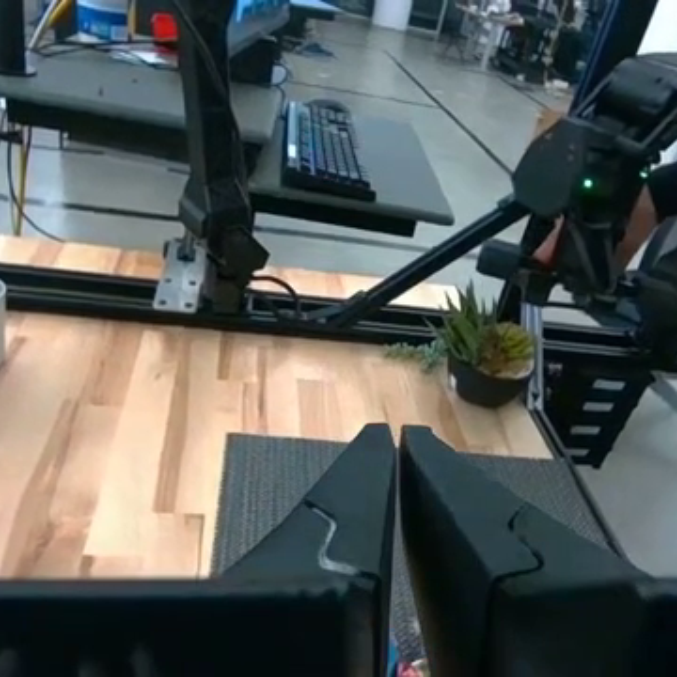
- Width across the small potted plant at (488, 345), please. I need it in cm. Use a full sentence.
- Side to side, the width of the small potted plant at (488, 345) is about 11.3 cm.
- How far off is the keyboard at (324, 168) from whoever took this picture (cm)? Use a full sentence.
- The camera sees the keyboard at (324, 168) at a depth of 103.2 cm.
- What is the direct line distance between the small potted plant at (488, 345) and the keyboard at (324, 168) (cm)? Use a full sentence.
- As the crow flies, the small potted plant at (488, 345) to the keyboard at (324, 168) is 50.1 cm.
